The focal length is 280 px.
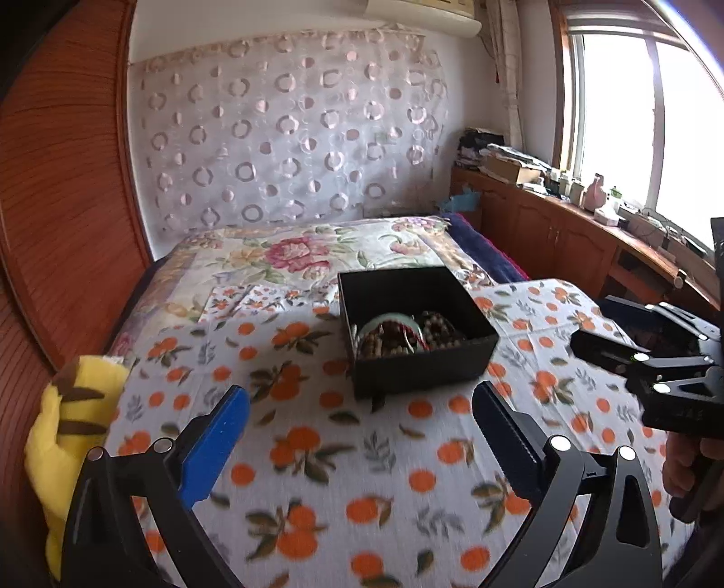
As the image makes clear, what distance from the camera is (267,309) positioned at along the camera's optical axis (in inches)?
26.21

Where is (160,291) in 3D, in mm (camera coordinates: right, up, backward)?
(-679, 57, -760)

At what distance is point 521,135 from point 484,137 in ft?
0.996

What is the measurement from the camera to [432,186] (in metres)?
2.044

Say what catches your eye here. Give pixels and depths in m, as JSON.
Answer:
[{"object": "jewelry", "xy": [403, 335], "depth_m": 0.255}, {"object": "black box", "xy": [421, 367], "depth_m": 0.217}, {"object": "orange-print cloth", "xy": [326, 457], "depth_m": 0.191}, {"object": "floral bedspread", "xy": [290, 258], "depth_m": 1.061}]

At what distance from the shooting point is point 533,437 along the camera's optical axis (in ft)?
0.216

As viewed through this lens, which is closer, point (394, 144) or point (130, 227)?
point (130, 227)

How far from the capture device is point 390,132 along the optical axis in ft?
5.735

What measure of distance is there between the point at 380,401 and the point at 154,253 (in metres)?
2.332

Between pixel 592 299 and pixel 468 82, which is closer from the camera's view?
pixel 592 299

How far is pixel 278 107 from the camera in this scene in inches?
58.23

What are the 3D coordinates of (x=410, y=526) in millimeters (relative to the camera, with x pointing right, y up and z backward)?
(33, -150, -145)

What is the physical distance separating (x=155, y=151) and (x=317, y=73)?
50.40 inches

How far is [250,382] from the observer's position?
248 millimetres

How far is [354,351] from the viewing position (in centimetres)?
20.6

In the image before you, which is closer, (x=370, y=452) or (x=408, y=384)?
(x=370, y=452)

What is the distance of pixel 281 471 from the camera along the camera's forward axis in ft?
0.587

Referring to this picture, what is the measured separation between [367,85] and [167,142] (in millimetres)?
1486
